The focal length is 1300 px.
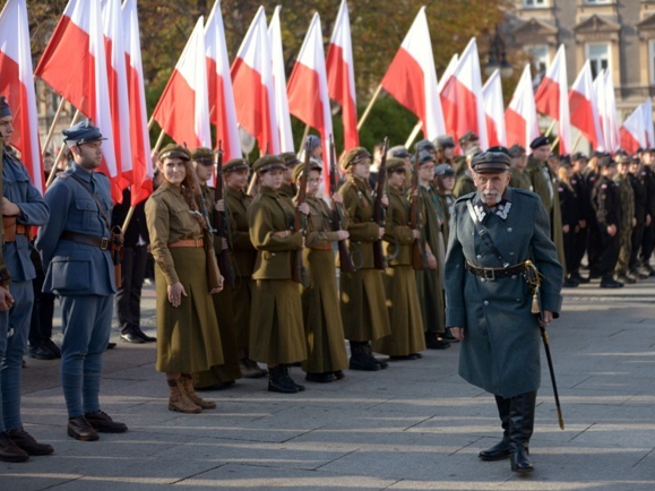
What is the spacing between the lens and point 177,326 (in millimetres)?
9366

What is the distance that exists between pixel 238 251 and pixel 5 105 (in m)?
3.39

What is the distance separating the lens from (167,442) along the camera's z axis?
8.37 metres

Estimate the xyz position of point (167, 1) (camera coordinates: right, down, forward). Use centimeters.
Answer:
(-293, -447, 2393)

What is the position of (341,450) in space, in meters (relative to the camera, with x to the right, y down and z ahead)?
(0.08, 1.27, 8.03)

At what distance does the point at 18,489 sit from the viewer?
7.14 m

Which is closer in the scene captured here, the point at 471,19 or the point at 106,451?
the point at 106,451

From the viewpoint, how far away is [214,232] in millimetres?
10293

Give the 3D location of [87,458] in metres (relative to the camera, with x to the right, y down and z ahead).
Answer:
(-1.45, 1.29, 7.90)

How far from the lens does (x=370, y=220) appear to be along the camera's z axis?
11.8m

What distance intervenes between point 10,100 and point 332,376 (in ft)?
11.3

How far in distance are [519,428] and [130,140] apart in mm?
5885

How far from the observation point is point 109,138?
11.2 m

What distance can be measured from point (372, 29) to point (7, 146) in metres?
25.3

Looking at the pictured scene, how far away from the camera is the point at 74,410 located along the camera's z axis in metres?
8.49

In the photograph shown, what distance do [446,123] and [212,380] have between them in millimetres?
9731

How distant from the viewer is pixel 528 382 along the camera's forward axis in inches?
296

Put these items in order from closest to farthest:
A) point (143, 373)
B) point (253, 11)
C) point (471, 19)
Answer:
point (143, 373)
point (253, 11)
point (471, 19)

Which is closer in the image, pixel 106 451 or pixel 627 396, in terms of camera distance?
pixel 106 451

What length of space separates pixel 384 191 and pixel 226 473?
4.83m

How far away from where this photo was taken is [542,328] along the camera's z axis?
7.68m

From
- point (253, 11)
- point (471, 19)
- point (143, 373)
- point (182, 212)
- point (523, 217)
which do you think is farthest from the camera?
point (471, 19)

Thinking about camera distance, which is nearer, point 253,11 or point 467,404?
point 467,404
